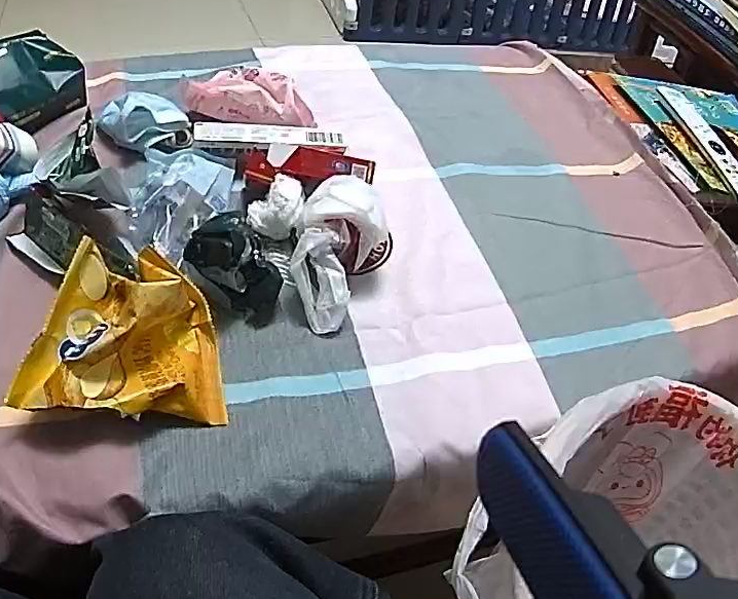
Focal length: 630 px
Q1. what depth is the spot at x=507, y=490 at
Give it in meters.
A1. ~0.110 meters

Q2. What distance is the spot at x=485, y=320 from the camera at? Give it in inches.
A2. ~18.6 inches

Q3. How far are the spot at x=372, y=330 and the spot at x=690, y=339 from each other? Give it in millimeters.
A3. ~287 millimeters

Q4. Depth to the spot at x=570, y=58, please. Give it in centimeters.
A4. ~80.7 centimeters

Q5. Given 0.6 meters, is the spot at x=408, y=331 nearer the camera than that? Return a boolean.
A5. true

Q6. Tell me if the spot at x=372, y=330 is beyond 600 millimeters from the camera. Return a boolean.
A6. false

